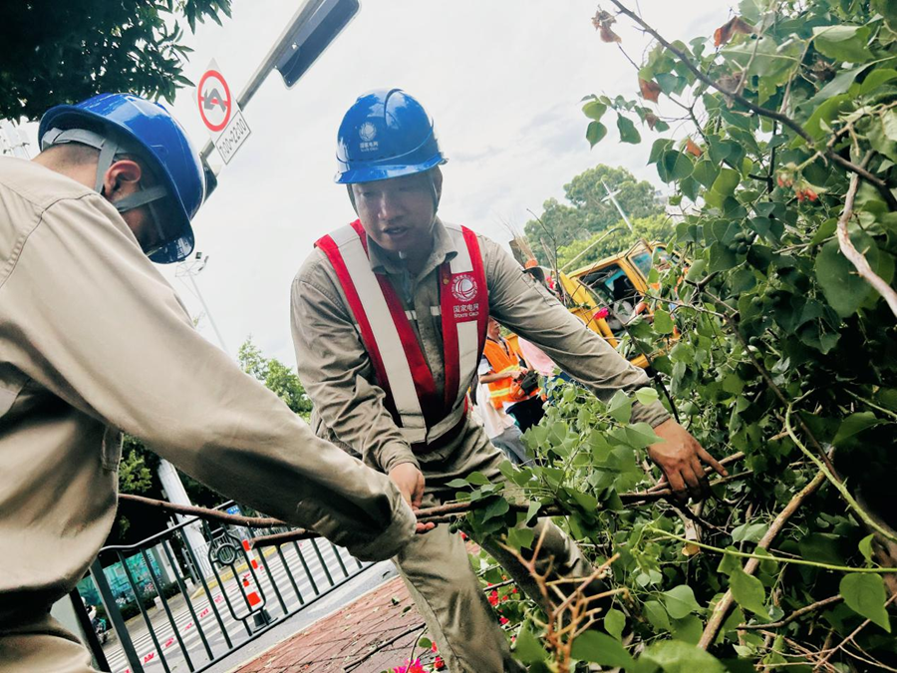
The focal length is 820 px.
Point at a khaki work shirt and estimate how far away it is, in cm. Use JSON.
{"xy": [355, 369], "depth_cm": 181.7}
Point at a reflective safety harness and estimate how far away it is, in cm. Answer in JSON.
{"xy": [403, 338], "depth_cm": 188.0}
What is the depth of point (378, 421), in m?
1.749
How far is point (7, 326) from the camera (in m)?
1.060
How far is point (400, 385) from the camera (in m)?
1.874
